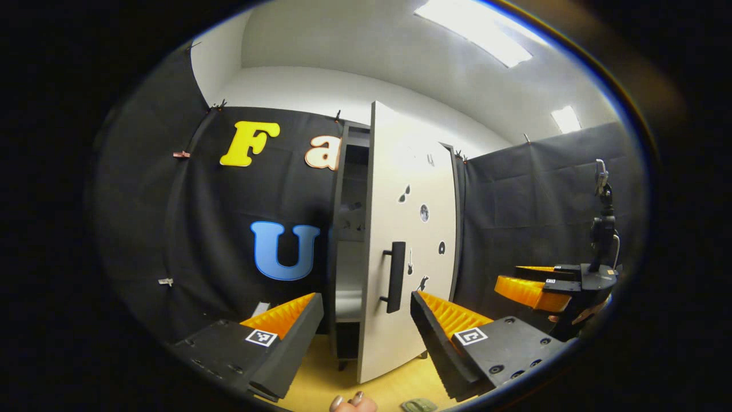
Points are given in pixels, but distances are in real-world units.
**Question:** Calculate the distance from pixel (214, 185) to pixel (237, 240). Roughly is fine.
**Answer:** The distance is about 17 centimeters.

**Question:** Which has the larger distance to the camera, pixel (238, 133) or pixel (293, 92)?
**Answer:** It would be pixel (293, 92).

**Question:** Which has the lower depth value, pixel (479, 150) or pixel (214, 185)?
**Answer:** Looks like pixel (214, 185).

